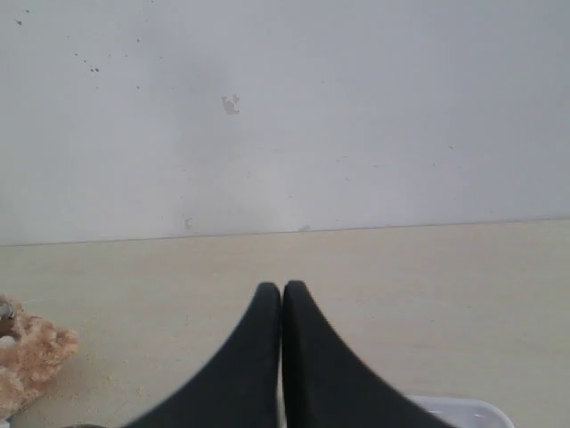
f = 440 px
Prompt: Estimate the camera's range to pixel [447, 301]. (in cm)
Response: The camera is 52.7 cm from pixel [447, 301].

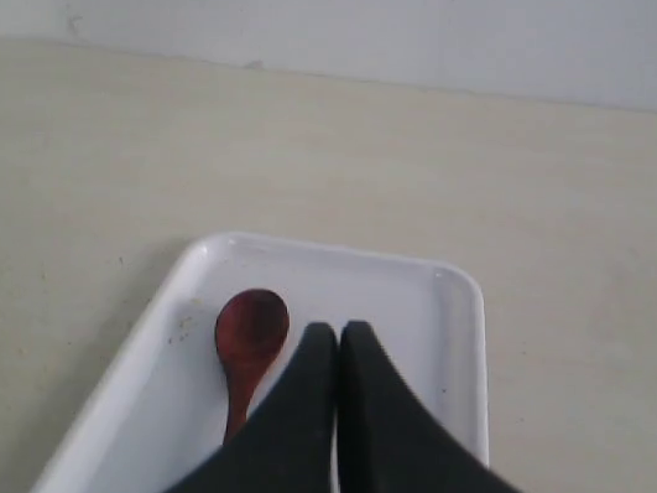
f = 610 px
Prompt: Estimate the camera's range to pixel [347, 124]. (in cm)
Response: The camera is 58.7 cm from pixel [347, 124].

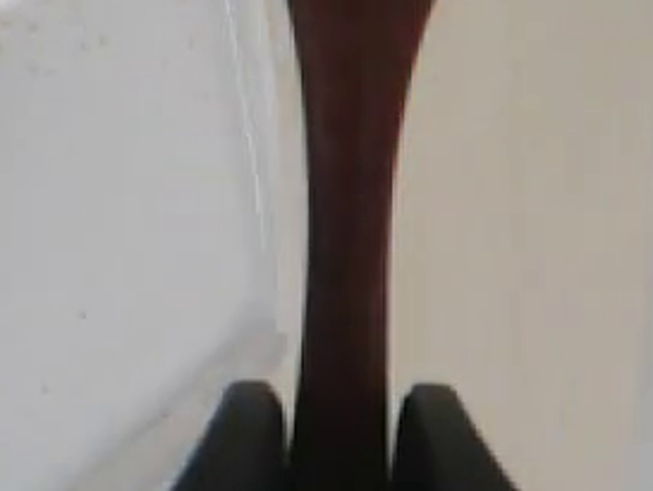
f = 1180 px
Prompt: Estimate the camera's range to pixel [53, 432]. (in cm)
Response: The camera is 34.2 cm from pixel [53, 432].

